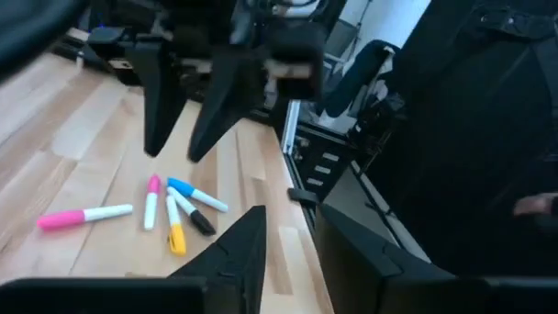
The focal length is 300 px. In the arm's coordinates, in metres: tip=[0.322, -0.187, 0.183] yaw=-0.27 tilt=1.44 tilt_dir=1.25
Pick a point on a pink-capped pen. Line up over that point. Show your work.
Pink-capped pen: at (83, 218)
Where the gripper would land: below the image
Offset right in the image: about -0.135 m
Offset up in the image: about 0.143 m
Image right, in the arm's axes = (cos(yaw), sin(yaw)) = (cos(-0.27), sin(-0.27)) = (0.964, -0.267)
Image up, in the arm's axes = (-sin(yaw), cos(yaw)) = (0.267, 0.964)
Move = offset right * image right + offset up * image up = -0.135 * (0.964, -0.267) + 0.143 * (0.267, 0.964) = (-0.092, 0.174) m
New position = tip + move = (0.322, -0.187) + (-0.092, 0.174) = (0.230, -0.013) m
Length of the move = sqrt((-0.092)^2 + 0.174^2) = 0.197 m
Lined up already (within 0.02 m)? 0.197 >= 0.02, so no
